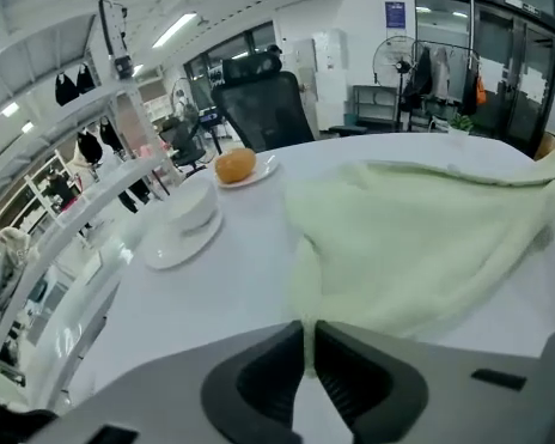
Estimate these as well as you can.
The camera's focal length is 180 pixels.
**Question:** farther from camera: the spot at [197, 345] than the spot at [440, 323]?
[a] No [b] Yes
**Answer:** [b]

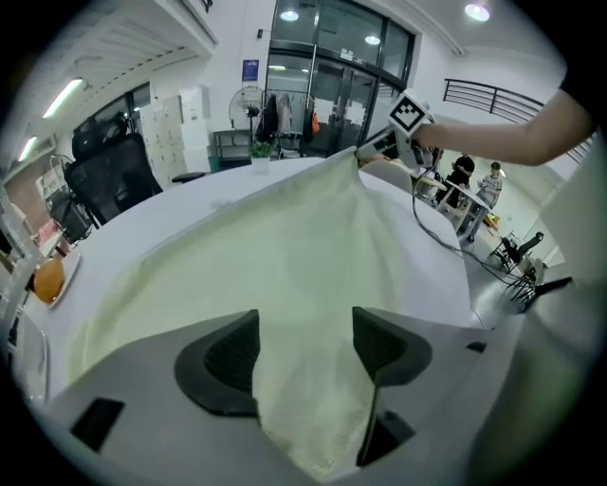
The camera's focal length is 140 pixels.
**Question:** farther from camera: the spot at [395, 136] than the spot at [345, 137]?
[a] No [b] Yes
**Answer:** [a]

